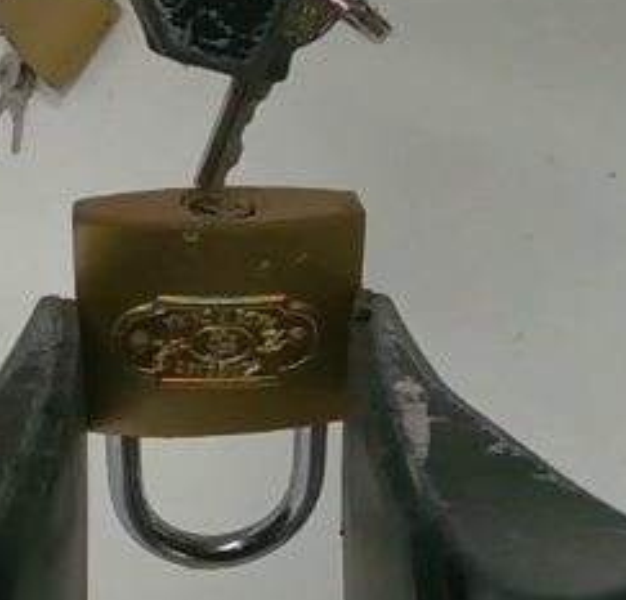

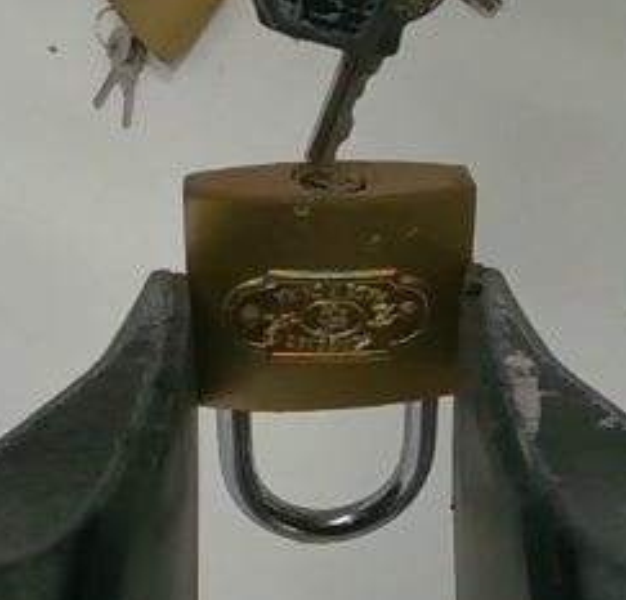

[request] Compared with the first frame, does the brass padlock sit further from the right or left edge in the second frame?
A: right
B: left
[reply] B
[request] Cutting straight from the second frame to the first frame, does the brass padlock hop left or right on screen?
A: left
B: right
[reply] A
